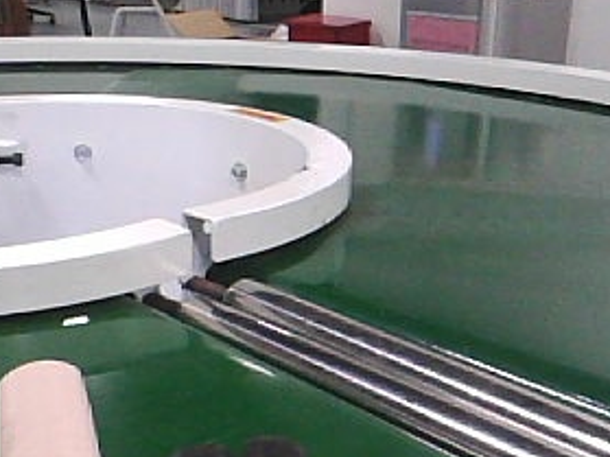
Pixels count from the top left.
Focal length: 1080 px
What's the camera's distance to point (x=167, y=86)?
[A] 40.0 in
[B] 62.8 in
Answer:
[B] 62.8 in
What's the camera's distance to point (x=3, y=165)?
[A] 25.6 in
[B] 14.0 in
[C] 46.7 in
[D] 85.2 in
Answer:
[C] 46.7 in
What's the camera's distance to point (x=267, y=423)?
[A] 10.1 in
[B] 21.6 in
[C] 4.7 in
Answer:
[B] 21.6 in
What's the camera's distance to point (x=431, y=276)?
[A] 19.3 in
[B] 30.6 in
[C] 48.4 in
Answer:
[B] 30.6 in
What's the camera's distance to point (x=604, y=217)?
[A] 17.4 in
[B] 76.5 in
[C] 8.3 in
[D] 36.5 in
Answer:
[D] 36.5 in
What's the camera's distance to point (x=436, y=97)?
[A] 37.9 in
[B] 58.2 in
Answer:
[B] 58.2 in
